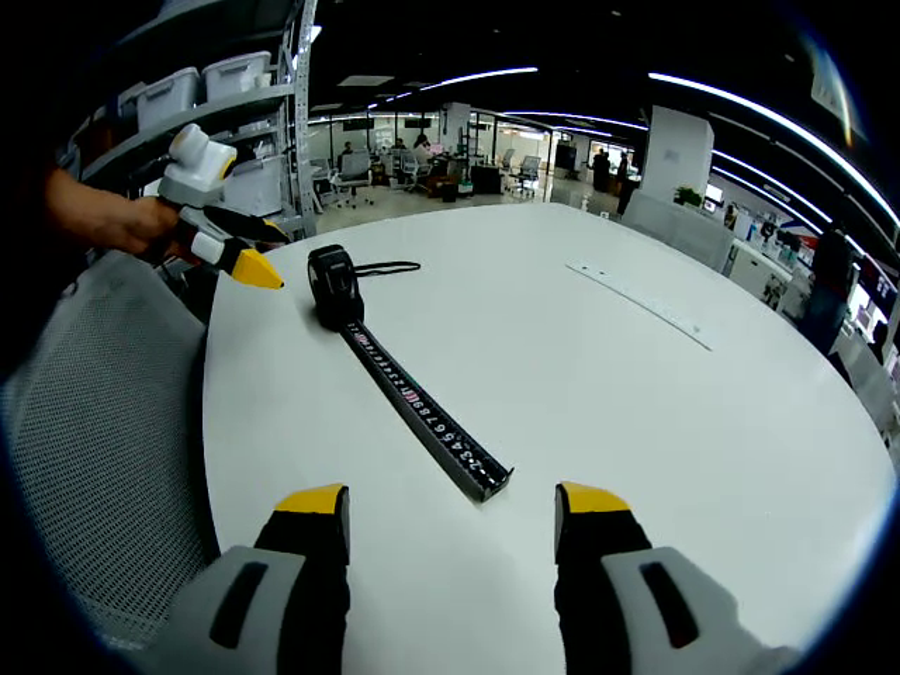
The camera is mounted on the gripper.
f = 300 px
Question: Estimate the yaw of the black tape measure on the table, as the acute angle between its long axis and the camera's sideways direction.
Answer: approximately 49 deg

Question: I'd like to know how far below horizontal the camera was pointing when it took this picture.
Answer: approximately 37 deg

